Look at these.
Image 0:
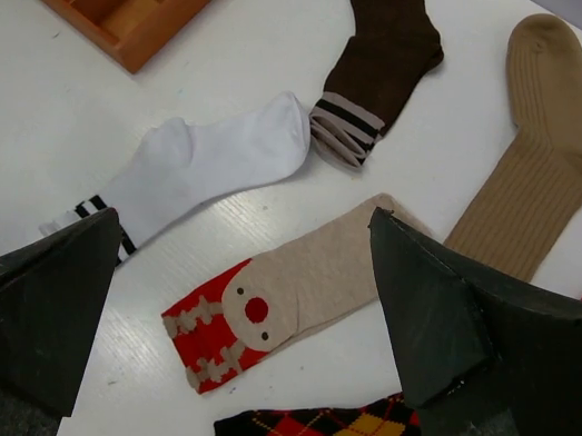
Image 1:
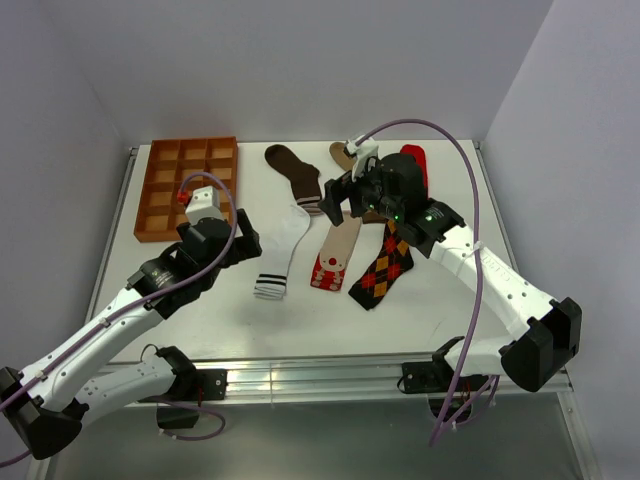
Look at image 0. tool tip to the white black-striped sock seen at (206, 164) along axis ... 8.1 inches
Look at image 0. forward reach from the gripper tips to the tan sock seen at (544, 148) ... 8.0 inches
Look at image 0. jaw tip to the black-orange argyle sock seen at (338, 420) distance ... 11.3 inches
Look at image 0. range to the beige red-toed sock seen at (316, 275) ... 15.6 inches
